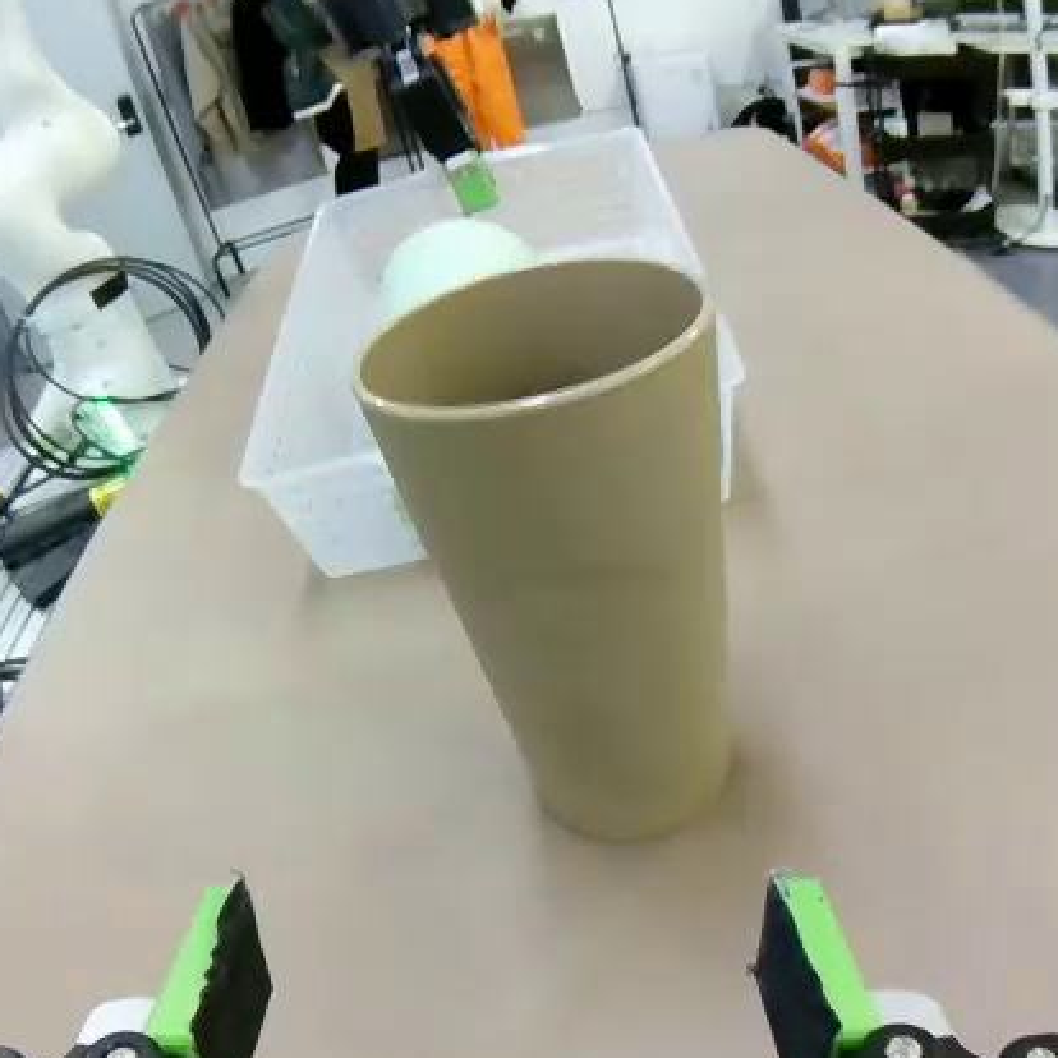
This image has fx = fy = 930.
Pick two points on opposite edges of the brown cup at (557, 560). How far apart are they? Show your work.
True size ≈ 7.1 cm
Opposite edges: (454, 607), (720, 488)
Size in pixels = √((720 - 454)² + (607 - 488)²) = 291 px
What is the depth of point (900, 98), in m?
2.41
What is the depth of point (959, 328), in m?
0.49
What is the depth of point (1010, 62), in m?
2.40
